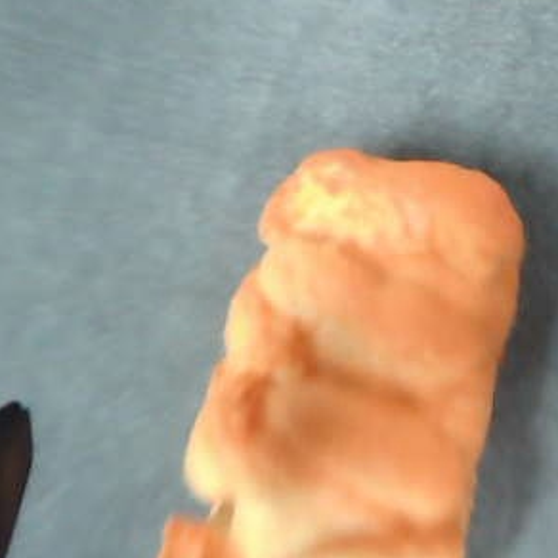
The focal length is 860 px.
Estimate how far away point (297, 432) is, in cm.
16.1
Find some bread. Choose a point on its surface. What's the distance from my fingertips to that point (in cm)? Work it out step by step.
Where the fingertips would meet: pixel (308, 427), depth ≈ 12.3 cm
Bread: pixel (335, 444), depth ≈ 15.9 cm
Ahead = object depth − fingertip depth = 15.9 − 12.3 = 3.6 cm
Right of the fingertips ≈ 0.5 cm
Down from the fingertips ≈ 1.2 cm
Distance = √(ahead² + right² + down²) = √(3.6² + 0.5² + 1.2²) = 3.8 cm
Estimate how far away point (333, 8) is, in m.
0.225
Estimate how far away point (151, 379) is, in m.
0.214
